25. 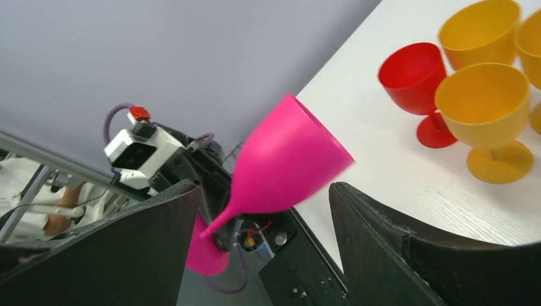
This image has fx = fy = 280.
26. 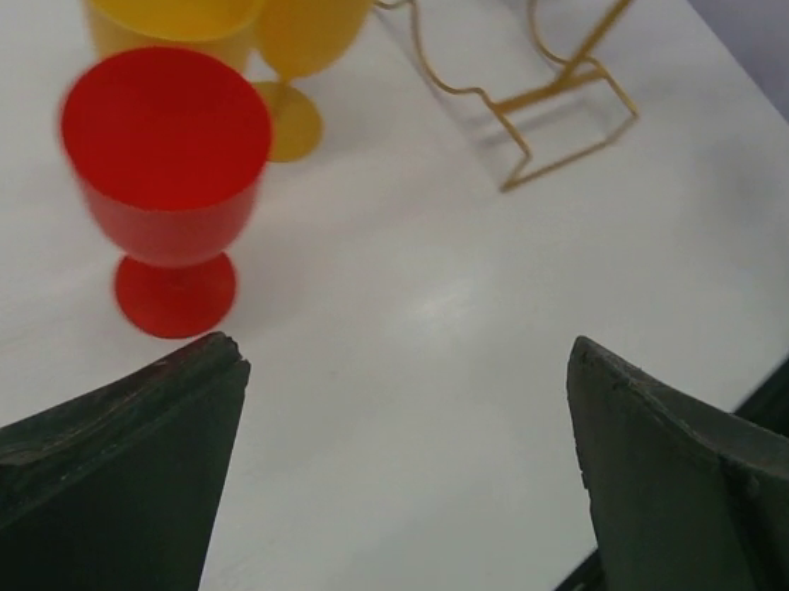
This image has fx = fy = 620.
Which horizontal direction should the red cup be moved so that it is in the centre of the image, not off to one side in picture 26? right
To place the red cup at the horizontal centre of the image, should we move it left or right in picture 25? left
